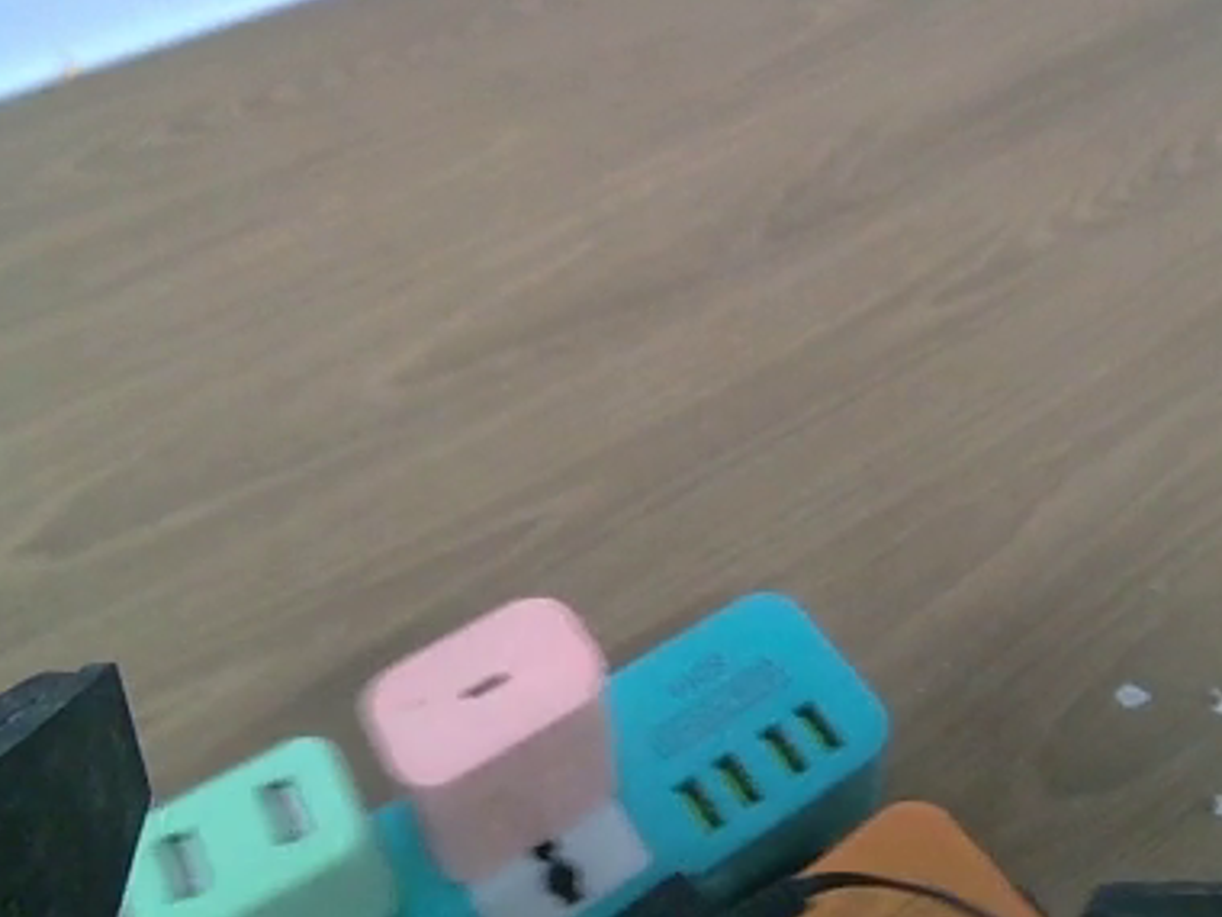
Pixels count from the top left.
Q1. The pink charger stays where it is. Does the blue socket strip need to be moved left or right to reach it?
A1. left

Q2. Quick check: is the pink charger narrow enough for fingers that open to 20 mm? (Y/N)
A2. N

